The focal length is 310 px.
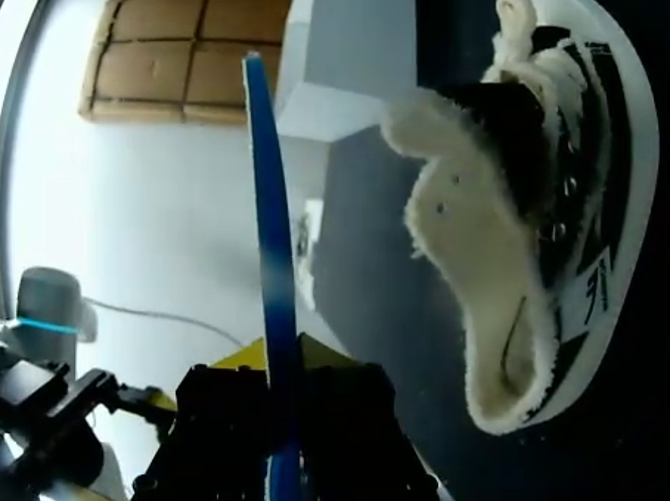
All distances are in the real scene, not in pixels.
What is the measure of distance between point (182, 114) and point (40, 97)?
3.165 ft

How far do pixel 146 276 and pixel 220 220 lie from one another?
482 mm

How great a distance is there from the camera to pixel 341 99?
354 mm

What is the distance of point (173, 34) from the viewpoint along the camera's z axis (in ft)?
3.595

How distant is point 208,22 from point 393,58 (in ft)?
4.466

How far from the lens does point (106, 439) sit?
4.187 ft

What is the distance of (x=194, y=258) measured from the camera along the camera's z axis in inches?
56.19

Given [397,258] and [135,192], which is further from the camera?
[135,192]

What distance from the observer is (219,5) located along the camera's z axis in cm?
112.3

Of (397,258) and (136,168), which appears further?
(136,168)

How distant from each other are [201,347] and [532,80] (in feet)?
5.547

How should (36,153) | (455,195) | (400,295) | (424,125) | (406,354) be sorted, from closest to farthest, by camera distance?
1. (424,125)
2. (455,195)
3. (406,354)
4. (400,295)
5. (36,153)

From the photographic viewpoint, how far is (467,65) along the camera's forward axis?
24.3cm

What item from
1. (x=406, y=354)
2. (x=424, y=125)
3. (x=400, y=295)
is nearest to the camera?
(x=424, y=125)

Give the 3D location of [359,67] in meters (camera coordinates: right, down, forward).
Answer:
(0.034, -0.208, 0.314)

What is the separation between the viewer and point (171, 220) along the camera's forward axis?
1.362 meters

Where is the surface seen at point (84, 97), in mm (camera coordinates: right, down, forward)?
(-1177, -725, 1006)

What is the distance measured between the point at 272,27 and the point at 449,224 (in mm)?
1522

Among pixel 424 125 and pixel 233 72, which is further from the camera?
pixel 233 72

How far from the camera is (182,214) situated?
1.374m

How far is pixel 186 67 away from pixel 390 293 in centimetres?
140.4

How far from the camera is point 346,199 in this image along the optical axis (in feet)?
1.891

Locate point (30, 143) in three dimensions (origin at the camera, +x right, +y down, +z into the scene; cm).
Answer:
(-164.6, -56.2, 101.8)
